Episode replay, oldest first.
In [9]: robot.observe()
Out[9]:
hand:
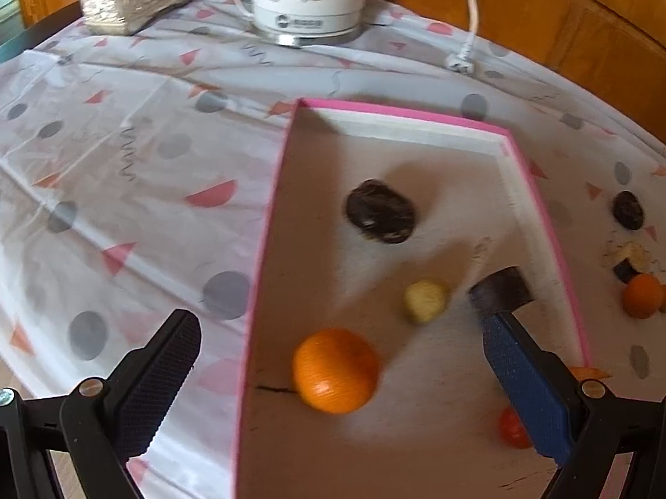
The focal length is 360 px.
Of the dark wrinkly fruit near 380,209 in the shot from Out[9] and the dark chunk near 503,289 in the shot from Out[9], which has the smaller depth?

It looks like the dark chunk is nearer.

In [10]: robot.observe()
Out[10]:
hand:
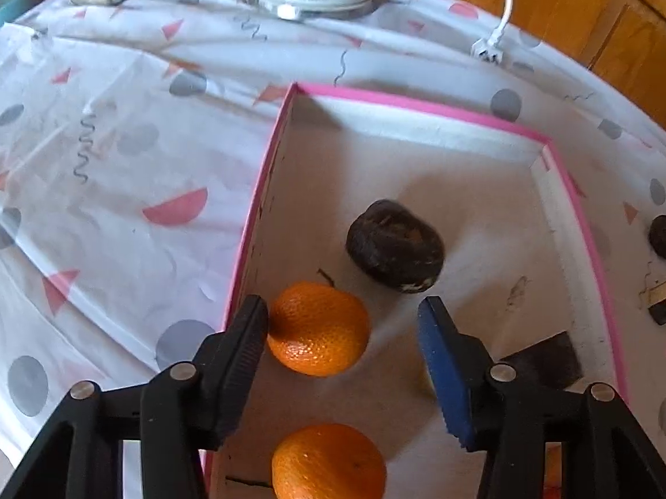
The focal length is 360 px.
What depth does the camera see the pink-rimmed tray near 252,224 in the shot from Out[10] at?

Close to 15.0 centimetres.

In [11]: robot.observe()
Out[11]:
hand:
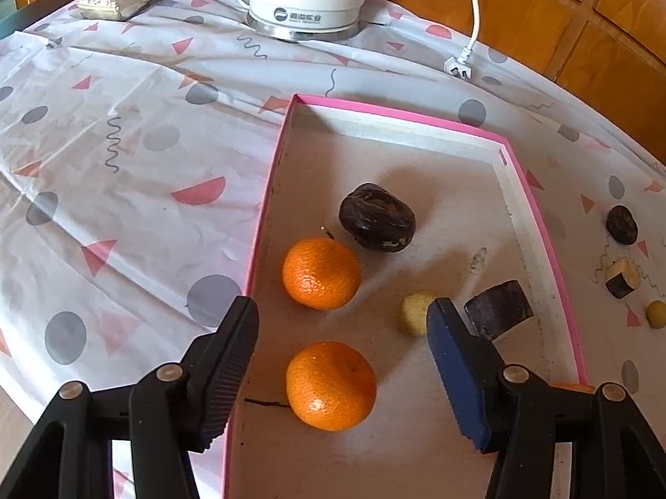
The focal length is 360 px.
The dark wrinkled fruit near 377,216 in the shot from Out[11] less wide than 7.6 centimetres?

yes

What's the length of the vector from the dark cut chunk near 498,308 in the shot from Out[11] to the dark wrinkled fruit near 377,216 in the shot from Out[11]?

About 8.4 centimetres apart.

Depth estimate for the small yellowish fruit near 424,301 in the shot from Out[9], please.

I'd estimate 18.1 centimetres.

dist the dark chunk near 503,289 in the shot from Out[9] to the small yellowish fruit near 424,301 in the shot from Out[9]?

About 4.5 centimetres, straight-line.

